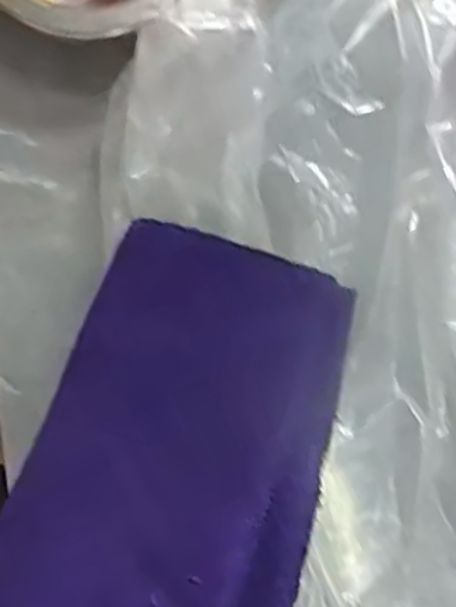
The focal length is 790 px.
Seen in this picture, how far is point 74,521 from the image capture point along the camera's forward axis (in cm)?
22.9

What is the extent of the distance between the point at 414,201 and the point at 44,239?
0.129 m

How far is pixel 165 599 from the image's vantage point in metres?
0.216

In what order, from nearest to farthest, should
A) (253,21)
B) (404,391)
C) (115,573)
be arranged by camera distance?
(115,573) < (404,391) < (253,21)

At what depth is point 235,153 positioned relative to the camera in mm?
275

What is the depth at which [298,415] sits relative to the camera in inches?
9.16

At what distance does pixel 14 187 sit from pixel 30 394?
0.079m

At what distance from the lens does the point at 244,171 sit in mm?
275

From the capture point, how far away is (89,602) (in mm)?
219

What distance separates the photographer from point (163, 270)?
256mm

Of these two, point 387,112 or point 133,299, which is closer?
point 133,299

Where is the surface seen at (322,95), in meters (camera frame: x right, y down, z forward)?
(0.034, -0.074, 0.294)

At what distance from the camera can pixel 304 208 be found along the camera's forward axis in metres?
0.281

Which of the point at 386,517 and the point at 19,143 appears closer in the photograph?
the point at 386,517

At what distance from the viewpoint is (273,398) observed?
23.3 centimetres

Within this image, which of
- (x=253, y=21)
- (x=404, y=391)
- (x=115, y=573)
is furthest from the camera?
(x=253, y=21)

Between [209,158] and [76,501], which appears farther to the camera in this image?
[209,158]

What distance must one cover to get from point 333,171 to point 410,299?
56mm

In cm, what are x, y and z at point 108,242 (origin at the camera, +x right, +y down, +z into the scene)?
(-4.1, -2.0, 27.1)

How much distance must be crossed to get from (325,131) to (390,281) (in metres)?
0.061

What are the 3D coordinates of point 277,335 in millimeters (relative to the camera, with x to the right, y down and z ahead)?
(15, 10, 241)

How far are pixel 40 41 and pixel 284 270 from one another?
0.140 metres
